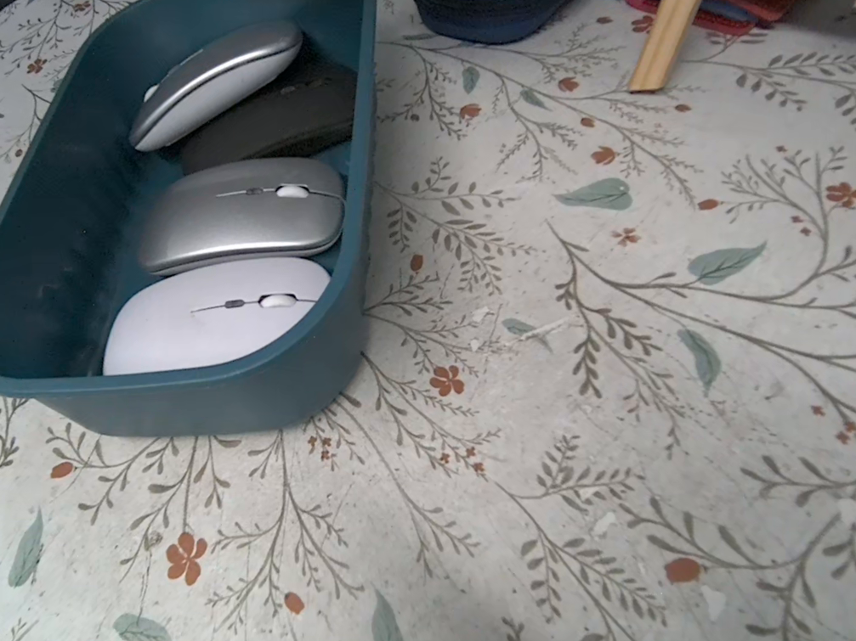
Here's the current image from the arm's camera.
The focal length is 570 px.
Input: If something struck the dark teal storage box at [54, 277] on its right as seen in the photo, would the dark teal storage box at [54, 277] move toward the middle or the edge of the frame?
Output: The edge.
Input: Which of the white mouse at [246, 57] or the silver mouse at [263, 205] leaves more empty space between itself and the top of the image?
Output: The silver mouse.
